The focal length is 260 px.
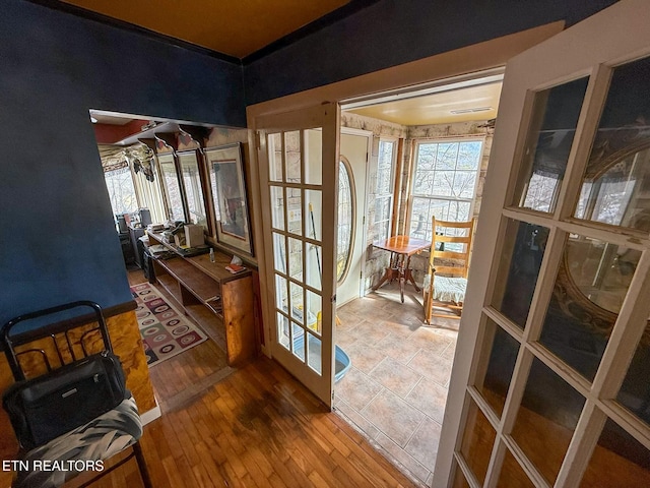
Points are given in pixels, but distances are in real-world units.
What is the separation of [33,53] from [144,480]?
81.4 inches

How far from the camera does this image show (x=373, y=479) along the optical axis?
4.68 feet

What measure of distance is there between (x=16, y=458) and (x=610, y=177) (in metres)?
2.31

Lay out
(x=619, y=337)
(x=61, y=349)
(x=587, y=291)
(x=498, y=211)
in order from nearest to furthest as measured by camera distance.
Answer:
(x=619, y=337) → (x=587, y=291) → (x=498, y=211) → (x=61, y=349)

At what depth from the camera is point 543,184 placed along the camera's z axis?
0.74m

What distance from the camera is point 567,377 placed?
631mm

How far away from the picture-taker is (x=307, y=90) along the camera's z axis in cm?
138

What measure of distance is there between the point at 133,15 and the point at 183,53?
30 cm

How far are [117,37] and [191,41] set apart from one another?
1.13 feet

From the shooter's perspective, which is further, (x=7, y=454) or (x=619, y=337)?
(x=7, y=454)

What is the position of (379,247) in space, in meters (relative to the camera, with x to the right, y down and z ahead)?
(0.70, 0.05, 3.30)

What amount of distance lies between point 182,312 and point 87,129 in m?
2.36

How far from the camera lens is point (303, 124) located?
1433 millimetres

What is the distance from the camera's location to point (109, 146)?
181 inches

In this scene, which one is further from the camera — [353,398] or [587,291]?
[353,398]

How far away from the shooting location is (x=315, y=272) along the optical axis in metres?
1.74

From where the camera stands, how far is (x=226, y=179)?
2262 mm

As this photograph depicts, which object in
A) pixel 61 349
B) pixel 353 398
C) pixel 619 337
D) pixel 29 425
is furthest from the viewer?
pixel 353 398

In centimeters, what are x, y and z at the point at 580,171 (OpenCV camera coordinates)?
(61, -17, 61)

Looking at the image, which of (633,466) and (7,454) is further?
(7,454)

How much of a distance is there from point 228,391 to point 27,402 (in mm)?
1111

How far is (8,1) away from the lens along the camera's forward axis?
1021 mm

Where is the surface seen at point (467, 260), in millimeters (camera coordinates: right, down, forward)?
(1629, 191, 2922)
